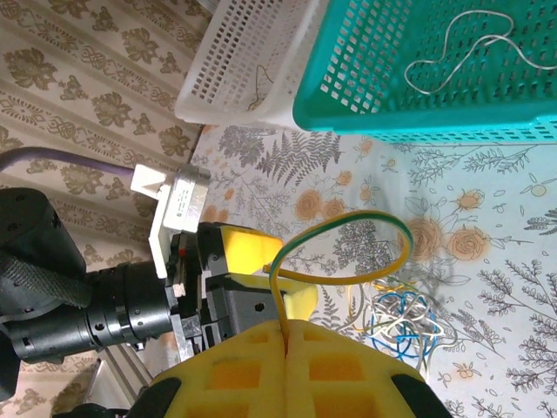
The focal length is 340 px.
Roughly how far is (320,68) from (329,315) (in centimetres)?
24.6

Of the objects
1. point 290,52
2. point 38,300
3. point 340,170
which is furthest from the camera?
point 340,170

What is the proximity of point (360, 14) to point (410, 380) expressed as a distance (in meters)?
0.375

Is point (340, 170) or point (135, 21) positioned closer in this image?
point (340, 170)

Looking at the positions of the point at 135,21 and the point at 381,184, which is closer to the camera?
the point at 381,184

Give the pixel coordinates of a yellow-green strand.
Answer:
[348,219]

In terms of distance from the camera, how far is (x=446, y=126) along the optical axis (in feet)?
0.692

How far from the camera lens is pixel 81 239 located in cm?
64.8

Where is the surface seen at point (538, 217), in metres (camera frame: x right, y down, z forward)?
(0.191, 0.006, 0.250)

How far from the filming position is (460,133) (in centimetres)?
27.3

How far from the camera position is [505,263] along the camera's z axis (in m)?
0.255

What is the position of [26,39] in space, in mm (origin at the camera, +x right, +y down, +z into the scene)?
(-419, -278, 554)

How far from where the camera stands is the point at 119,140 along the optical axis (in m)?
0.668

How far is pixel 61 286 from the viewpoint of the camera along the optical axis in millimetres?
201

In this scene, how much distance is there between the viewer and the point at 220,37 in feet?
1.846

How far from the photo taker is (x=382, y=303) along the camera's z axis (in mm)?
312

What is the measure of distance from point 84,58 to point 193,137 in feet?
0.816

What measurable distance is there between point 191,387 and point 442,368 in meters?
0.262
